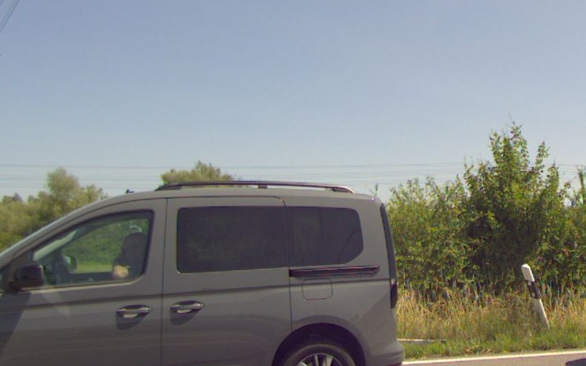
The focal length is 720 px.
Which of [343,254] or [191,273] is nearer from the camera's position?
[191,273]

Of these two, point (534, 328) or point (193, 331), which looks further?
point (534, 328)

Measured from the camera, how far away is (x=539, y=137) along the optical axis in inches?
734

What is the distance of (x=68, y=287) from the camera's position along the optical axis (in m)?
5.42

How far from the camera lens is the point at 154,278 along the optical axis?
5599mm

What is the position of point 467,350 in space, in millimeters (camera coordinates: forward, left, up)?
(8410, -2077, -1940)

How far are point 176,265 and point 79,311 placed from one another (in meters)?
0.71

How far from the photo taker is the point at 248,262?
568cm

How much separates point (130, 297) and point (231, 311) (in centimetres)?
72

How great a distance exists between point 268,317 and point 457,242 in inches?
513

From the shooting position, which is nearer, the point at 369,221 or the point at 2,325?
the point at 2,325

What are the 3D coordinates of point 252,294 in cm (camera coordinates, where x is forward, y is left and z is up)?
(560, 29, -81)

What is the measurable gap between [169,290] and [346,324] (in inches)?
54.5

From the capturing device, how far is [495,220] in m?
18.4

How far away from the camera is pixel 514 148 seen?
61.9 ft

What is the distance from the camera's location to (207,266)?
560 centimetres

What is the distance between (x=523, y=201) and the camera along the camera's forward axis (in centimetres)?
1810

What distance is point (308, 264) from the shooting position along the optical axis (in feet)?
19.1

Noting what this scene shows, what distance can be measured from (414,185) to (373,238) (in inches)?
537

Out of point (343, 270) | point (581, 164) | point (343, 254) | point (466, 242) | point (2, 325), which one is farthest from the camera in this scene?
point (581, 164)

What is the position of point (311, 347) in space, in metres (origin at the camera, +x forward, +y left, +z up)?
(5.70, -0.15, -1.24)

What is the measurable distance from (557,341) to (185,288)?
18.4ft

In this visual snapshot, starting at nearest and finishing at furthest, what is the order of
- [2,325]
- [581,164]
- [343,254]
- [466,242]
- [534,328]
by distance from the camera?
1. [2,325]
2. [343,254]
3. [534,328]
4. [466,242]
5. [581,164]
